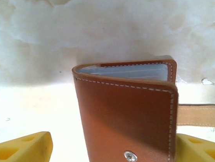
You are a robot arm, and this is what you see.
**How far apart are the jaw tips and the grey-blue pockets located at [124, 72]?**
49 millimetres

